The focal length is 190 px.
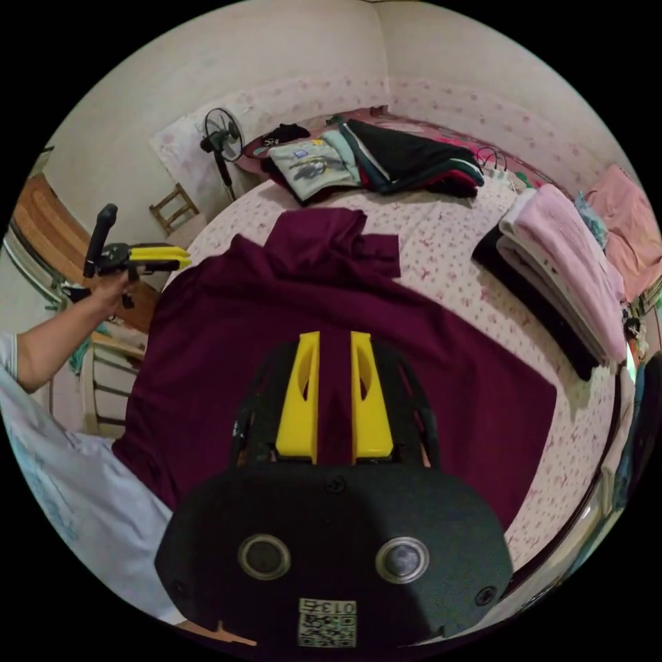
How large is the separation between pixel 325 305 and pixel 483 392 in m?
0.266

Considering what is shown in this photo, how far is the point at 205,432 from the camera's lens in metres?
0.253

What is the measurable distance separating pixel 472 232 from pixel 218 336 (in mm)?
570

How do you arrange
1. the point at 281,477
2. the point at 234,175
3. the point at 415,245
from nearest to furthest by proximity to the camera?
the point at 281,477 < the point at 415,245 < the point at 234,175

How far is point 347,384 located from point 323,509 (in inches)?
8.47

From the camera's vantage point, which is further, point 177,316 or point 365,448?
point 177,316

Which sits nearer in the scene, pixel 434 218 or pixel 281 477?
pixel 281 477

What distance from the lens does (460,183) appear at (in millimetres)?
344

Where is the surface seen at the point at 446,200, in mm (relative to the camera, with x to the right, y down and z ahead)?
(307, -364, 388)

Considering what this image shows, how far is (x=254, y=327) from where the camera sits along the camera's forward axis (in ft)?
0.998

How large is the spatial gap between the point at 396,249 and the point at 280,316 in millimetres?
237

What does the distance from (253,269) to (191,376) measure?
22.7 centimetres

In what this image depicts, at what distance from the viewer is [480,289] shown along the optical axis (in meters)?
0.278

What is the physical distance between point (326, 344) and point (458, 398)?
202 mm

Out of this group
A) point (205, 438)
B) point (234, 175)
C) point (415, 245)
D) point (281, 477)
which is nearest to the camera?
point (281, 477)

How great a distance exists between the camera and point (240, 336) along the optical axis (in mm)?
303

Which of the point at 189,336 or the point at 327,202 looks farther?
the point at 327,202

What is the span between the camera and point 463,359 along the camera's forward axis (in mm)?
238

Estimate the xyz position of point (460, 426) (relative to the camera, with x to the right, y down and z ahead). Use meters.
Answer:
(0.170, 0.118, 0.205)

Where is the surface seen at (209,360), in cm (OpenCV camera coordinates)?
(-21.4, 4.3, 29.7)

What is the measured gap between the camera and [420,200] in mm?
395

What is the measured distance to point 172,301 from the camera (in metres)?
0.357

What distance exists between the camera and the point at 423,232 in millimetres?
347
